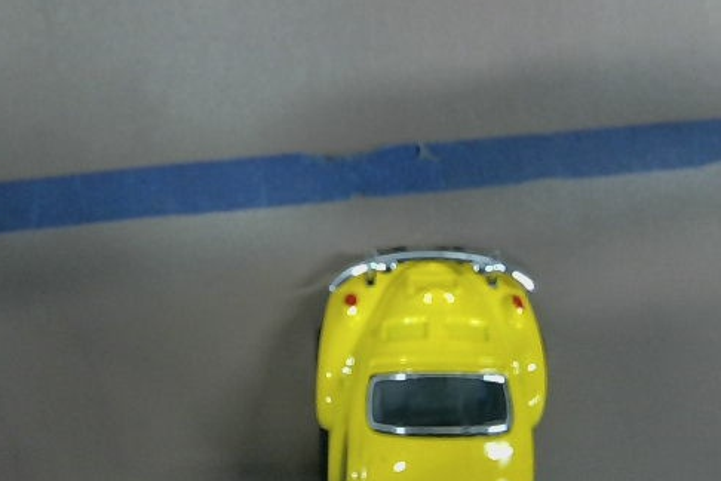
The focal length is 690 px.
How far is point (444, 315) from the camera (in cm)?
13.7
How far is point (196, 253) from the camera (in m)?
0.140
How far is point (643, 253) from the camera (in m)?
0.147
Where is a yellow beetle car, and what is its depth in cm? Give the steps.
Pixel: (432, 374)
Edge pixels: (328, 443), (531, 443)
Apparent size = 531 − 328 = 203 px
Physical size ≈ 4.0 cm
Depth = focal length × physical size / apparent size = 690 × 4.0 / 203 = 13.6 cm
